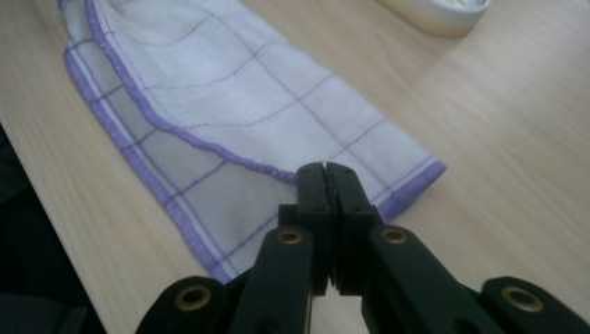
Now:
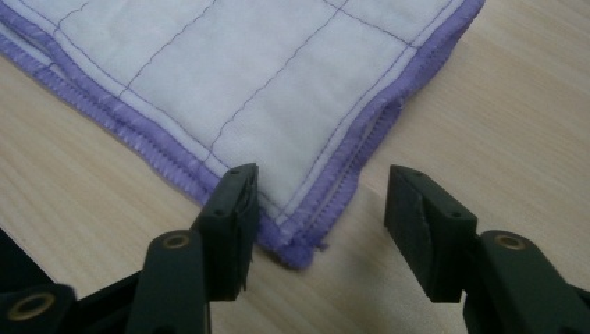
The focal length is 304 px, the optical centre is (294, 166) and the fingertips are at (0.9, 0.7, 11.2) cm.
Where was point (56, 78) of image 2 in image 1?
[134, 155]
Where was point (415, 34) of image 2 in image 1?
[392, 182]
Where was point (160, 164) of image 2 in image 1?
[189, 237]
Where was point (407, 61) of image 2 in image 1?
[382, 197]
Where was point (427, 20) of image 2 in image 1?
[402, 174]
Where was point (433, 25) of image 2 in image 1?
[405, 179]
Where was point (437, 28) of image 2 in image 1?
[407, 182]
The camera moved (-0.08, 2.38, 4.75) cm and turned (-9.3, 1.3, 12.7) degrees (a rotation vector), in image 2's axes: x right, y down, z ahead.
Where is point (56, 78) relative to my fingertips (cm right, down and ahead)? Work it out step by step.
Match in image 1: (134, 155)
Lens distortion: small
Without the rotation = (134, 155) rotated by (9.3, -1.3, -12.7) degrees = (120, 142)
Disparity in x = 120 - 56 = 64 px
Pixels from centre = 120 - 294 = -174 px
Depth = (focal length * move right - pixels from centre * move ahead) / disparity = (304 * (-0.08) - (-174) * 4.75) / 64 = (-24.32 - (-826.5)) / 64 = 802.18 / 64 = 12.5 cm
Right of the camera = (x - centre x) * depth / focal length = (56 - 294) * 12.5 / 304 = -9.8 cm
Down from the camera = (y - centre y) * depth / focal length = (78 - 166) * 12.5 / 304 = -3.6 cm
Offset = (right, down, depth) - fingertips = (-9.8, -3.6, 12.5) - (0.9, 0.7, 11.2) = (-10.7, -4.3, 1.3) cm
If I closed now, would that point be between the fingertips? no
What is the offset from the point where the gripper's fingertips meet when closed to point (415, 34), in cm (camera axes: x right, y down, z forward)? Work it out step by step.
Match in image 1: (392, 182)
Lens distortion: small
Without the rotation = (392, 182) rotated by (9.3, -1.3, -12.7) degrees = (381, 112)
Disparity in y = 112 - 34 = 78 px
Pixels from centre = 112 - 166 = -54 px
Depth = (focal length * move down - pixels from centre * move ahead) / disparity = (304 * 2.38 - (-54) * 4.75) / 78 = (723.52 - (-256.5)) / 78 = 980.02 / 78 = 12.6 cm
Right of the camera ≈ 5.1 cm
Down from the camera ≈ -5.6 cm
Offset = (right, down, depth) - fingertips = (5.1, -5.6, 12.6) - (0.9, 0.7, 11.2) = (4.2, -6.3, 1.4) cm
If I closed now, would that point be between the fingertips? no
